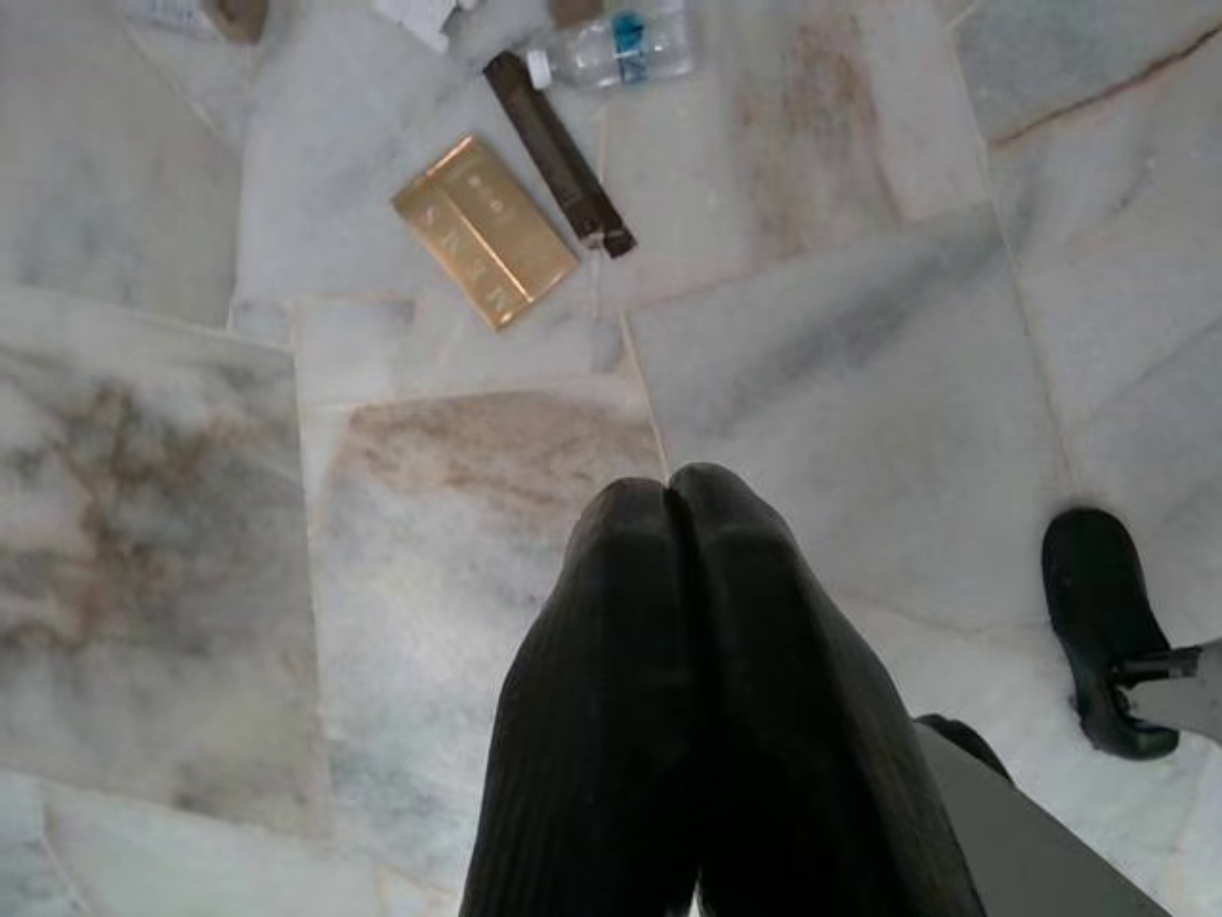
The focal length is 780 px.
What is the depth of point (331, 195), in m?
0.66
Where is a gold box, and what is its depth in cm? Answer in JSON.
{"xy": [482, 230], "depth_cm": 63.5}
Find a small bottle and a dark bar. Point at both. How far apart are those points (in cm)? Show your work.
Small bottle: pixel (621, 39), depth ≈ 60.9 cm
Dark bar: pixel (558, 155), depth ≈ 62.2 cm
Difference in the image plane ≈ 10.1 cm
Depth difference = 62.2 − 60.9 = 1.3 cm
Straight-line distance = √(difference in the image plane² + depth difference²) = √(10.1² + 1.3²) = 10.2 cm
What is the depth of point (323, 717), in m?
0.68
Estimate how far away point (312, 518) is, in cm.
67.5
